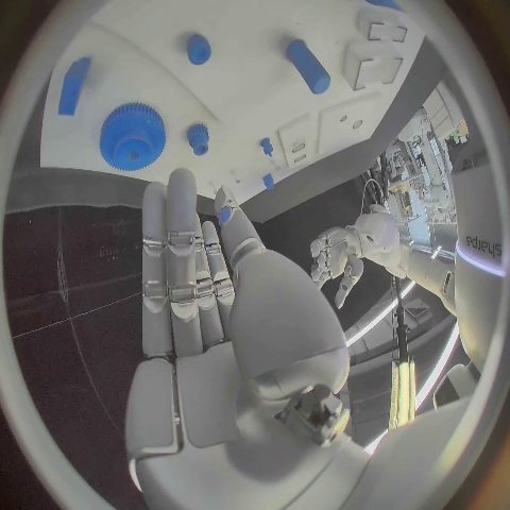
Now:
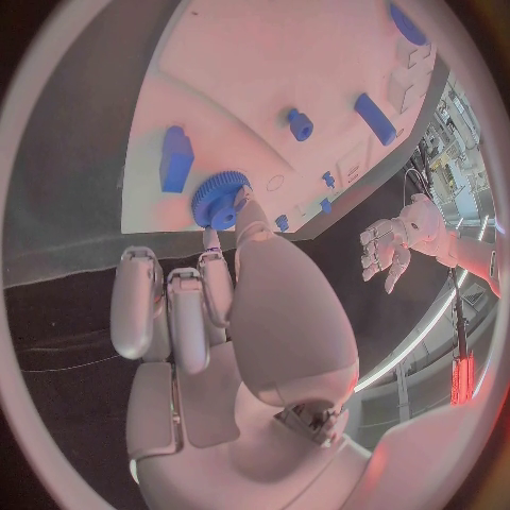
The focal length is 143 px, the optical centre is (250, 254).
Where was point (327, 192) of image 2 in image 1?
[269, 166]
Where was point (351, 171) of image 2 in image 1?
[295, 147]
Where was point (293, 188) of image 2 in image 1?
[222, 145]
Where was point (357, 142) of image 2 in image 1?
[303, 113]
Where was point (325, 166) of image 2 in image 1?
[262, 128]
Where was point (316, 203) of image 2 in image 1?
[257, 176]
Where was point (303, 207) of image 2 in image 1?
[239, 175]
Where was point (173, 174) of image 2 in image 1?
moved
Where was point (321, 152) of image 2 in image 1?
[251, 105]
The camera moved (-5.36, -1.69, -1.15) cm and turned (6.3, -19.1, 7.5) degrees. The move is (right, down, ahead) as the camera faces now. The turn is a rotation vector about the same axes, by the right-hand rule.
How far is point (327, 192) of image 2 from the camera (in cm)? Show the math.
Same point in image 1: (269, 166)
Lens distortion: too large to triangulate
Depth by eye ≈ 26.0 cm
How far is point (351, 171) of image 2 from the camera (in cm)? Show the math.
Same point in image 1: (295, 147)
Lens distortion: too large to triangulate
Depth by eye ≈ 19.9 cm
